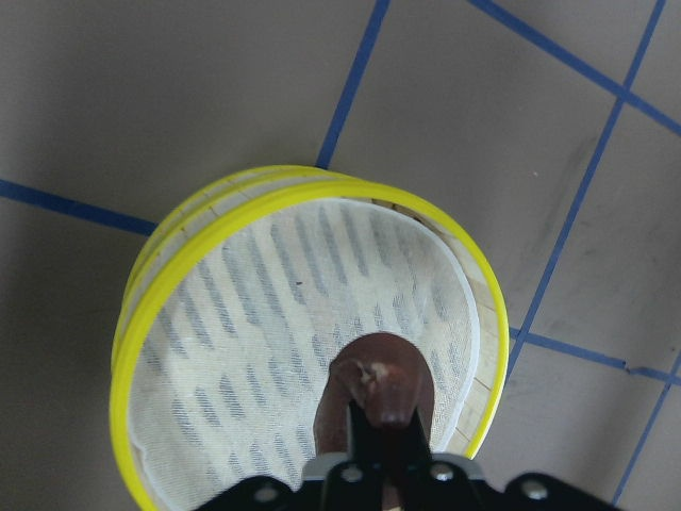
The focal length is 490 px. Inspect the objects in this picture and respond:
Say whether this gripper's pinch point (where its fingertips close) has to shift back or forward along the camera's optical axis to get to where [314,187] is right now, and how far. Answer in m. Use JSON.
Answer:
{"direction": "forward", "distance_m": 0.075}

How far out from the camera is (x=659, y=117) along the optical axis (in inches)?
18.23

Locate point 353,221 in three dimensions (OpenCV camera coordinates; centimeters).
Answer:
(0.5, -1.9, 28.0)

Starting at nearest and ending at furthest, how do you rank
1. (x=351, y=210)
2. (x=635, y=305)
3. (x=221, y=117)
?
(x=351, y=210), (x=221, y=117), (x=635, y=305)

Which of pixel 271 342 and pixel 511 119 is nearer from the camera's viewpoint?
pixel 271 342

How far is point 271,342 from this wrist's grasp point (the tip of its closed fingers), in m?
0.131

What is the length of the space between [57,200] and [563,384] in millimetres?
474

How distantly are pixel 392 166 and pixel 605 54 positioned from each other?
0.222 m

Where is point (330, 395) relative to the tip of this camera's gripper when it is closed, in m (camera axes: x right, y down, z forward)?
(-0.017, -0.009, 0.012)

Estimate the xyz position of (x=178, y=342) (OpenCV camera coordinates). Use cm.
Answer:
(-8.8, 4.6, 25.8)

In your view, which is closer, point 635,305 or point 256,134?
point 256,134

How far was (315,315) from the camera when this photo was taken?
28.7 cm

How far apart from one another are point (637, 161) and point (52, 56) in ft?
1.588

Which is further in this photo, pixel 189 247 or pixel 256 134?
pixel 256 134

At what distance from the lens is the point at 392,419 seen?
13.8 cm

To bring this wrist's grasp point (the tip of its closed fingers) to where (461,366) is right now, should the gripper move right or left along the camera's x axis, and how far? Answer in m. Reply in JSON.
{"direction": "right", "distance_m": 0.066}

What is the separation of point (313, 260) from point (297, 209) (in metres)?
0.031

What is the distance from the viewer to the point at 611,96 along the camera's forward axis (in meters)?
0.437

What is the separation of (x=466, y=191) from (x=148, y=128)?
24.5 centimetres

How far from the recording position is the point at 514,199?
42.5 cm

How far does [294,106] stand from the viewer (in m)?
0.341

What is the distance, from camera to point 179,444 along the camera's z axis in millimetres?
268

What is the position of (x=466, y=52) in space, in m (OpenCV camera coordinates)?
(0.093, -0.155, 0.378)

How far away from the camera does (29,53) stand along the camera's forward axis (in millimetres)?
281

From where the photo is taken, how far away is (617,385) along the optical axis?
1.737 feet

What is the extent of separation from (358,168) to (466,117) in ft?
0.329

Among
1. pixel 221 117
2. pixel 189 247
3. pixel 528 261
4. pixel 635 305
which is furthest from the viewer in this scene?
pixel 635 305
